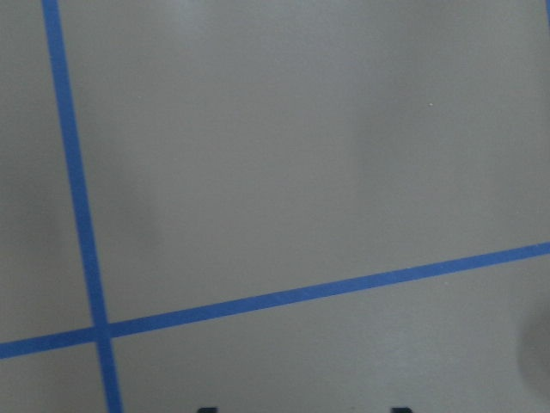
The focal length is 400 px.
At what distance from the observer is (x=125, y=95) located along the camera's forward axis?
0.891ft

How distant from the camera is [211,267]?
0.283 meters

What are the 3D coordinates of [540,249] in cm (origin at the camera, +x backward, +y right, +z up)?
(-33.7, 22.5, -3.5)

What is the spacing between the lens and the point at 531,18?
1.103ft

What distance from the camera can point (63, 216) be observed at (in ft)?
0.865

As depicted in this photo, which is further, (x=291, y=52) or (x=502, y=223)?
(x=502, y=223)

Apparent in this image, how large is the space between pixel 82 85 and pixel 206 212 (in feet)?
0.387

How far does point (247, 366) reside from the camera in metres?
0.287

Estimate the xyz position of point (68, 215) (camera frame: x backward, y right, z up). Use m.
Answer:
(-0.264, -0.137, -0.005)

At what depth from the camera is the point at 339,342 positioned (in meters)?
0.301

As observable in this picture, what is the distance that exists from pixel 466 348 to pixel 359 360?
0.092 metres

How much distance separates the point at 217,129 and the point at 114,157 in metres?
0.072

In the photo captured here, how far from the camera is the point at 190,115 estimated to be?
0.280m

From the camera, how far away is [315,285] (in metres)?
0.298

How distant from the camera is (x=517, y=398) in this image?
1.090 ft

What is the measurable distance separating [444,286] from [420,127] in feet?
0.421

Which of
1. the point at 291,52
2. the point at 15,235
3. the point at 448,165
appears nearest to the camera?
the point at 15,235

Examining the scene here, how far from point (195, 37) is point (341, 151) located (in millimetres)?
133

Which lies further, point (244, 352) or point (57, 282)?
point (244, 352)

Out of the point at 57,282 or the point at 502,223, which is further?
the point at 502,223

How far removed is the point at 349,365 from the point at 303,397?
0.137 ft

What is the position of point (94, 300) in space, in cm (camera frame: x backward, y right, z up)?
(-26.7, -12.1, -6.2)

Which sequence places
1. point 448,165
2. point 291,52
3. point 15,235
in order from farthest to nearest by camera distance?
point 448,165 → point 291,52 → point 15,235
